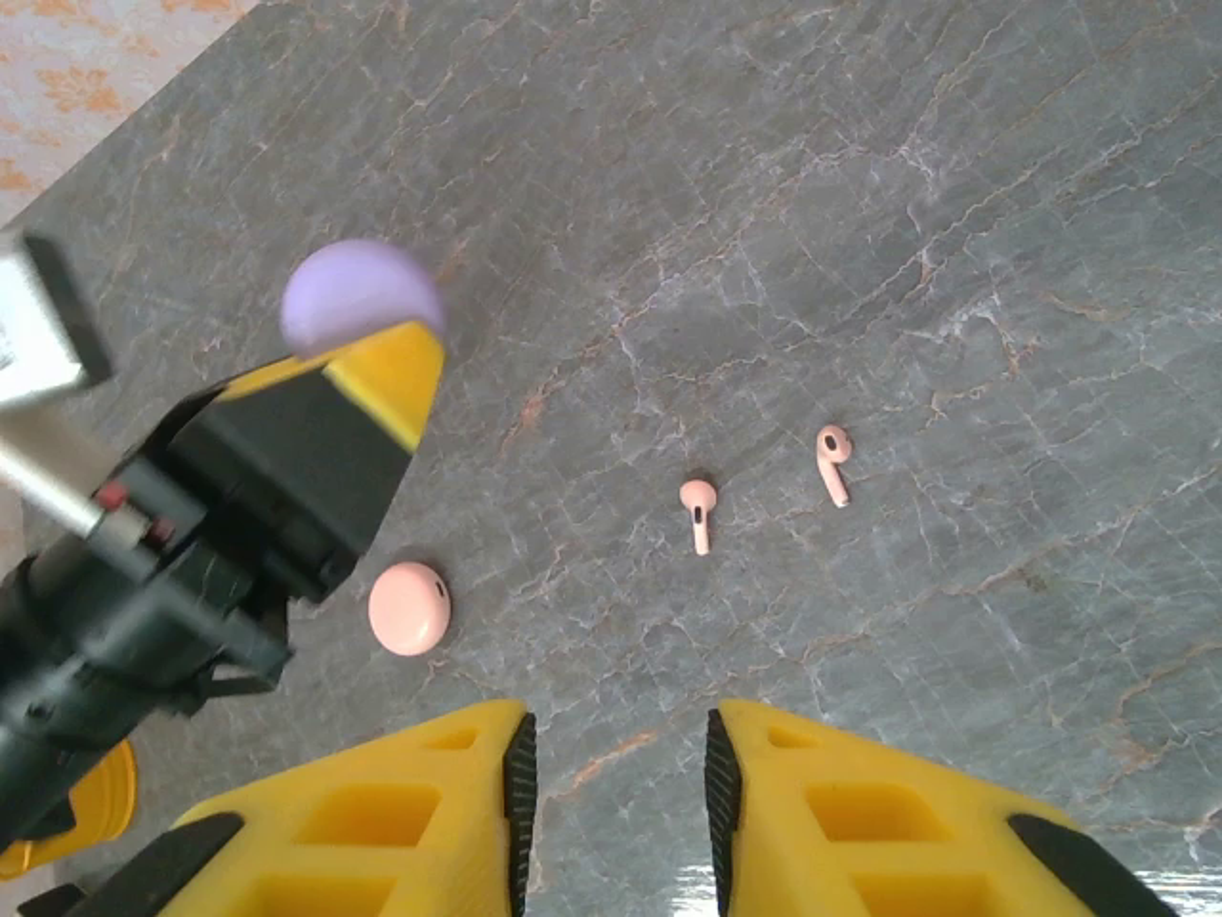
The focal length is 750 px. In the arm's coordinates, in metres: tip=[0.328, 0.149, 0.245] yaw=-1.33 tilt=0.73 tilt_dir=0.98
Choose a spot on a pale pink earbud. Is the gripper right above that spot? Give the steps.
Pale pink earbud: pixel (833, 447)
Spot straight below the gripper: (921, 575)
Gap right in the picture ≈ -0.031 m
Gap up in the picture ≈ 0.051 m
Picture right, in the arm's axes = (cos(yaw), sin(yaw)) = (cos(-1.33), sin(-1.33)) = (0.238, -0.971)
Picture up, in the arm's axes = (-sin(yaw), cos(yaw)) = (0.971, 0.238)
Move = gap right × picture right + gap up × picture up = -0.031 × (0.238, -0.971) + 0.051 × (0.971, 0.238) = (0.042, 0.042) m
New position = tip + move = (0.328, 0.149) + (0.042, 0.042) = (0.370, 0.191) m
Distance to move = √(0.042² + 0.042²) = 0.059 m
Lined up (within 0.02 m)? 0.059 ≥ 0.02, so no
